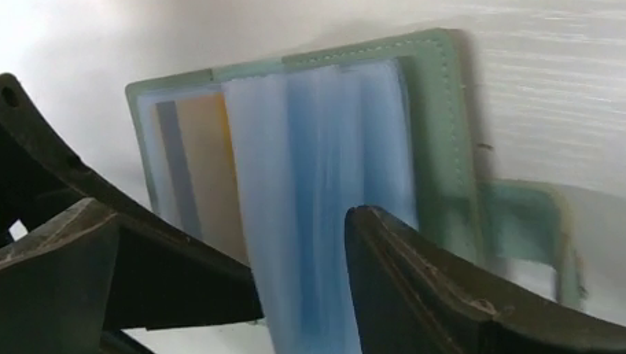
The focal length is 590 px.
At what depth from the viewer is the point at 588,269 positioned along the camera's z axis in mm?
157

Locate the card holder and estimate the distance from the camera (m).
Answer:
[437,133], 0.171 m

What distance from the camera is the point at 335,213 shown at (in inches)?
7.66

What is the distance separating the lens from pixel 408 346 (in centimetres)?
10.3

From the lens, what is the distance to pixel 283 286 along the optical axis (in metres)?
0.21

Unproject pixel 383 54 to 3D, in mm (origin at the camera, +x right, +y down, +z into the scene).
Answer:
(20, -36, 176)

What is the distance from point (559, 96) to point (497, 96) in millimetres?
15

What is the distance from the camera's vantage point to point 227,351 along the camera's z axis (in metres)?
0.27

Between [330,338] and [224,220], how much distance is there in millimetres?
66

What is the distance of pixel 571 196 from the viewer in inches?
6.06

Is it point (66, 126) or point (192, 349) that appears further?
point (66, 126)

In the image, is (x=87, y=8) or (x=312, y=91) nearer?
(x=312, y=91)

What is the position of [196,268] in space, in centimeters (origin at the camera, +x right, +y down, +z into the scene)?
(-3.9, 3.1, 19.8)

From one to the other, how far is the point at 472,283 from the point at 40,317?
0.07 m

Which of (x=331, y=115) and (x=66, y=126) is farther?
(x=66, y=126)

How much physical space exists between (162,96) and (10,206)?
0.08 meters

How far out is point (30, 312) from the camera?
8.8cm

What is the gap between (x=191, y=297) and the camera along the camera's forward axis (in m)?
0.20
